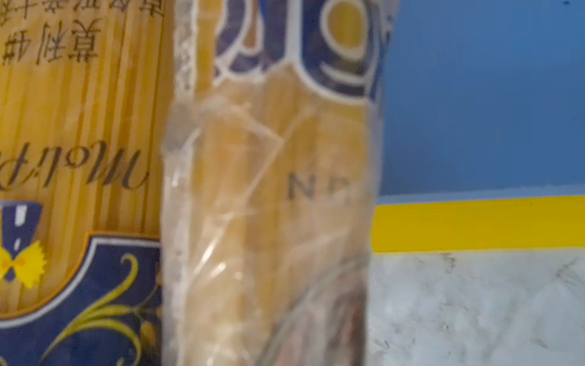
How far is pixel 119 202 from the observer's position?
4.28 inches

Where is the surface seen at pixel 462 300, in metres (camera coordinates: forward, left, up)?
(0.256, -0.104, -0.069)

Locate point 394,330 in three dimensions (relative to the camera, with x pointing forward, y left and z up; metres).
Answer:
(0.254, -0.062, -0.087)

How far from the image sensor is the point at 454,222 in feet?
0.853

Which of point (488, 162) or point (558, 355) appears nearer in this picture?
point (488, 162)

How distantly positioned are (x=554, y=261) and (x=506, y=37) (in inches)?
6.73

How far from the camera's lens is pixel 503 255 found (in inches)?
10.28

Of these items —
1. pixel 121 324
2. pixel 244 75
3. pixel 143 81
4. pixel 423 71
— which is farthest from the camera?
pixel 423 71

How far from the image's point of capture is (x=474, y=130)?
0.136 metres

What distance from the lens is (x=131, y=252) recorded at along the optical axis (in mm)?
106

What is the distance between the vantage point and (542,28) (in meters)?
0.143

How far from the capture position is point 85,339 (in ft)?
0.317

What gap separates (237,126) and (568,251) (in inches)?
10.83

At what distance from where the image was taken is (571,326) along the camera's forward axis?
0.248m

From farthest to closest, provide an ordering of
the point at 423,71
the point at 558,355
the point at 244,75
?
the point at 558,355 > the point at 423,71 > the point at 244,75

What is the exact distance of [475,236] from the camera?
0.257 m

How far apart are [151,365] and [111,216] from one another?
39 millimetres

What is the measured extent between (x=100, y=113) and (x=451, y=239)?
0.218 meters

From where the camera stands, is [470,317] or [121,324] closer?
[121,324]

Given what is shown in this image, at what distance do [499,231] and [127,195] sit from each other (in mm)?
229

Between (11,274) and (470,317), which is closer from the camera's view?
(11,274)

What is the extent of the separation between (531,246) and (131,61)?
0.247 m

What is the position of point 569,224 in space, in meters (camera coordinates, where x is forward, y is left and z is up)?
(0.254, -0.165, -0.024)
